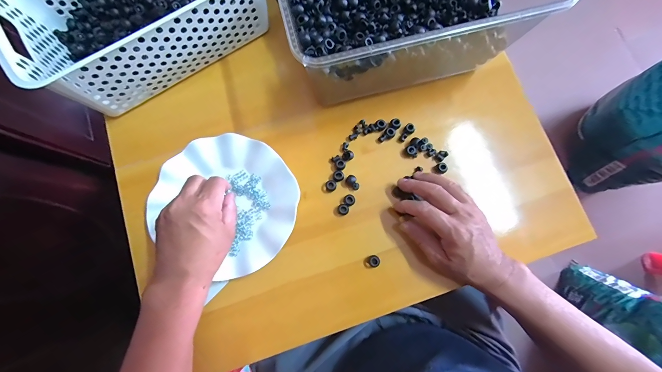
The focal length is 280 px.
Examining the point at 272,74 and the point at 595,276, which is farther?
the point at 595,276

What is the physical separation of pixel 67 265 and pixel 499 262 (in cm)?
76.2

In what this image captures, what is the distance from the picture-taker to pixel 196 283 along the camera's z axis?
11.39 inches

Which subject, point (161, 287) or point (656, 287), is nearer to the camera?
point (161, 287)

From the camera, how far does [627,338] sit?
61.1 centimetres

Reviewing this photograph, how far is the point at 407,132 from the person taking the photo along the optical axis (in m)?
0.40

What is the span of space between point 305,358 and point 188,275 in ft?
0.69

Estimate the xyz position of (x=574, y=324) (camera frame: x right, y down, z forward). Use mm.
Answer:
(262, 148, 301)

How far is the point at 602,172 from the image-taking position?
0.83 metres

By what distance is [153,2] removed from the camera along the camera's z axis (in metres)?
0.40

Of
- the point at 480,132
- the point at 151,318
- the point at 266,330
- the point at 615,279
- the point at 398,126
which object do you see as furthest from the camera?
the point at 615,279

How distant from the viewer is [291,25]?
272 millimetres

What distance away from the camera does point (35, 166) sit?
59.8 centimetres

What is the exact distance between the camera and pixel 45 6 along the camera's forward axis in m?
0.39

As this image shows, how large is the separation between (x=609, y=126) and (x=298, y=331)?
914 mm

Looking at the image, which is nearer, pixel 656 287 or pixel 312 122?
pixel 312 122

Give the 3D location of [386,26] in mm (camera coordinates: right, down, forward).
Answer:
(71, -205, 360)

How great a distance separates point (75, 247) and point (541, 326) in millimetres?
815

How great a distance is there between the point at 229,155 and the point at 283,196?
0.310 feet

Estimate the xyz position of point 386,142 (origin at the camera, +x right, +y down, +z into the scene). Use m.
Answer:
(0.079, -0.062, 0.401)

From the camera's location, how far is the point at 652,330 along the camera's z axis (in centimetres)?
60.1

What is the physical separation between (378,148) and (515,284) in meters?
0.23

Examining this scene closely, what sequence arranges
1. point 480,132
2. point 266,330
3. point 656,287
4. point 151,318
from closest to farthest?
point 151,318
point 266,330
point 480,132
point 656,287
